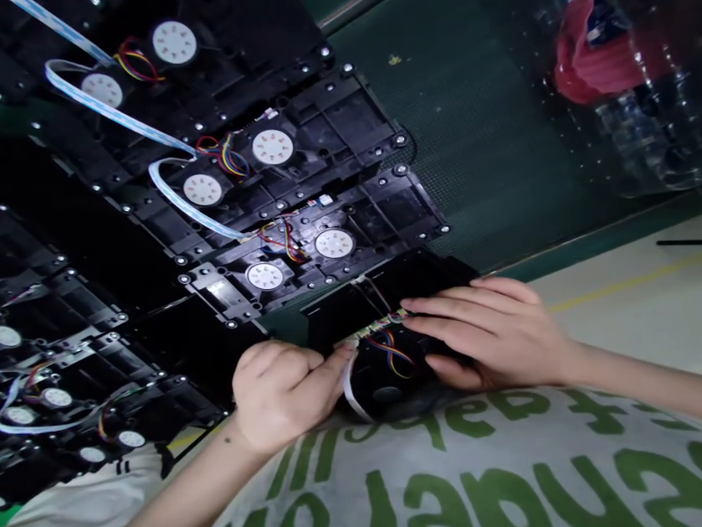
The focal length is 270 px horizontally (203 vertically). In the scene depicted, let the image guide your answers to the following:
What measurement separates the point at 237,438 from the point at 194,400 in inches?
4.00

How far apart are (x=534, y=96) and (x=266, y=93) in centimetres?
29.2

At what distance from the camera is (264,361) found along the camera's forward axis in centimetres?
17.4

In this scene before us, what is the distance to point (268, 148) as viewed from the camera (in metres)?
0.156

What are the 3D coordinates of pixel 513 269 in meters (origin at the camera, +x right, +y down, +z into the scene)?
(0.207, 0.010, 0.344)

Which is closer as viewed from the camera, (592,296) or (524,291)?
(524,291)

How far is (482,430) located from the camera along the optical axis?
0.121m

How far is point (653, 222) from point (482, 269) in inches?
8.01

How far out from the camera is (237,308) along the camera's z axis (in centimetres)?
22.3

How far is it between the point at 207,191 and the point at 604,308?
4.999 ft

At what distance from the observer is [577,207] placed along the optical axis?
325 millimetres

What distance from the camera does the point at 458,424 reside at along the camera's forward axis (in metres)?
0.127

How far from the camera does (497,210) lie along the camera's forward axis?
334 mm

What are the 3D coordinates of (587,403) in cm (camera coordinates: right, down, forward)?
(11.4, 8.9, 12.8)

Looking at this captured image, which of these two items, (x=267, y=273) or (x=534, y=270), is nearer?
(x=267, y=273)

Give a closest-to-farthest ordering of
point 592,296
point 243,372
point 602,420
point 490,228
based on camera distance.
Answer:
1. point 602,420
2. point 243,372
3. point 490,228
4. point 592,296

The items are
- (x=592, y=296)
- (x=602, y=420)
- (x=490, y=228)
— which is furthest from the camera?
(x=592, y=296)

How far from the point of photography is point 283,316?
0.396 m

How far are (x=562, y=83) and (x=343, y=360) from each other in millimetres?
391

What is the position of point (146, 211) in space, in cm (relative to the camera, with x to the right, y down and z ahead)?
(-15.5, -5.2, 20.0)

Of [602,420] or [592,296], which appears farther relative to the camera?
[592,296]

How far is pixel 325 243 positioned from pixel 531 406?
0.159m

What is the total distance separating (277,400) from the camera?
157 millimetres
